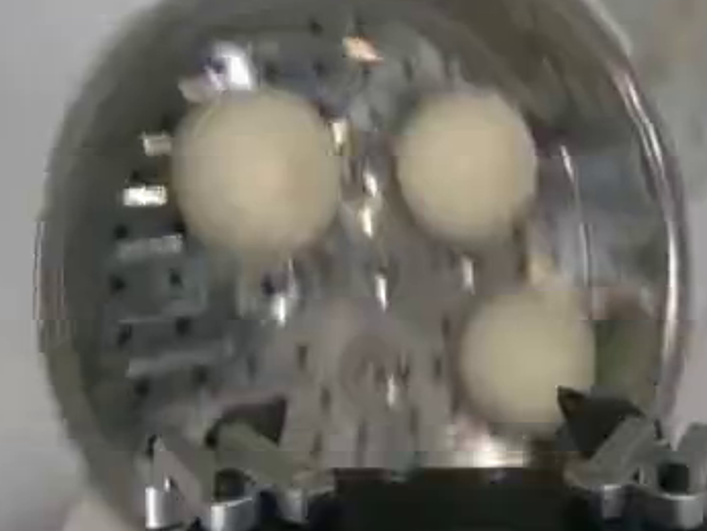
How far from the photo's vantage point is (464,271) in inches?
14.19

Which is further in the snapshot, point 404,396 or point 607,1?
point 607,1

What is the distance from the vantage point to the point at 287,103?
0.294 metres

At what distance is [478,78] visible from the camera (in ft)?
1.206

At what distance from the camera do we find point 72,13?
1.452 feet

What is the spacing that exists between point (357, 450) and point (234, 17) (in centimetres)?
21.9

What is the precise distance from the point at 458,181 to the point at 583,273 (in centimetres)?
11.0

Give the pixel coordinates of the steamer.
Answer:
[82,210]

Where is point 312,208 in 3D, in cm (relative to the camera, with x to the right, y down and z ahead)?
(-1.7, -2.5, 28.9)

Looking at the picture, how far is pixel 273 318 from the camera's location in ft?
1.055

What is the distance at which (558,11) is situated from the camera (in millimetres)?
308

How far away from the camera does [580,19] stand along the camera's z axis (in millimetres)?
309

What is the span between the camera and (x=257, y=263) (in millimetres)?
319

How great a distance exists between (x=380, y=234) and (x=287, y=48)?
10.4cm

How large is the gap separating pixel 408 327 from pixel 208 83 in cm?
15.5

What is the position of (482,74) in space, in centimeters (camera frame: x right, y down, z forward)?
(7.2, -10.6, 36.7)

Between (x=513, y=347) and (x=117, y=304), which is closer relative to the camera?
(x=117, y=304)

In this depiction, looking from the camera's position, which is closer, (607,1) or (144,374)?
(144,374)
